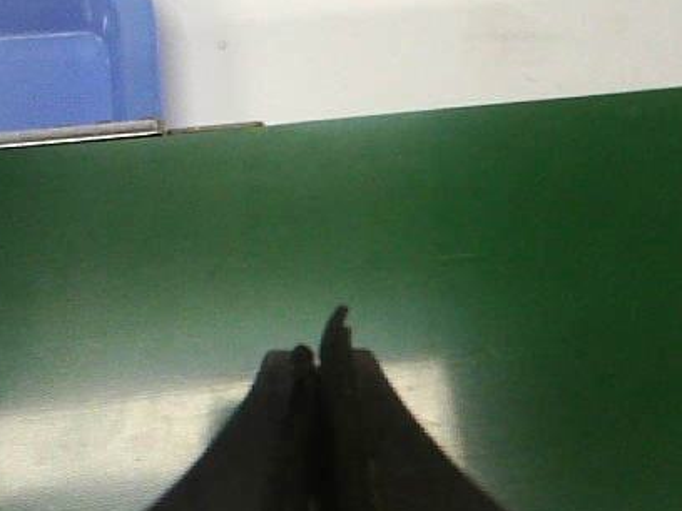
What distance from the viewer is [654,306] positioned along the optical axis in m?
0.27

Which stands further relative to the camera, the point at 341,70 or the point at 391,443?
the point at 341,70

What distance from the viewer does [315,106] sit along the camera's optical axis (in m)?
0.34

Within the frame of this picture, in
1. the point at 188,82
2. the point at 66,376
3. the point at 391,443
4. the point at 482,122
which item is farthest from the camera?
the point at 188,82

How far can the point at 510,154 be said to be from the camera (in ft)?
0.90

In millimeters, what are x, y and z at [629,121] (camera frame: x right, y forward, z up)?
(98, 280, 46)

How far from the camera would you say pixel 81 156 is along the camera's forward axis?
0.874 ft

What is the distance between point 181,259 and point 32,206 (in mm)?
51

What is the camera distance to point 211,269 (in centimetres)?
26.3

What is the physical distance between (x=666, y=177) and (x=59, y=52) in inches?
9.60

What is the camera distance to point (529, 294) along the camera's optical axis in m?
0.27

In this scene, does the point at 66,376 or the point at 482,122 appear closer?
the point at 66,376

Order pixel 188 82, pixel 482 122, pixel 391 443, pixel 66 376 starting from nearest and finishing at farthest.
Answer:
pixel 391 443 → pixel 66 376 → pixel 482 122 → pixel 188 82

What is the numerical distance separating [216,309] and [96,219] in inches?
1.93

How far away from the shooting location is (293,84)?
1.136 ft

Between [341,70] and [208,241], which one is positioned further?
[341,70]

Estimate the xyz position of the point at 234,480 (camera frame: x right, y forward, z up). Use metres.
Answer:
(-0.010, 0.082, -0.022)

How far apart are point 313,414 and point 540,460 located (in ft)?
0.54

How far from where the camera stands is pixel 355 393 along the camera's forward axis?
102mm

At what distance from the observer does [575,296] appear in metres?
0.27

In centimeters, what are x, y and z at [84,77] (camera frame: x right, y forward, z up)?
(-10.8, 34.0, 7.5)

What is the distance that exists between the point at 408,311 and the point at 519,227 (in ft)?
0.15

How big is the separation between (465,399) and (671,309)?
0.240 feet
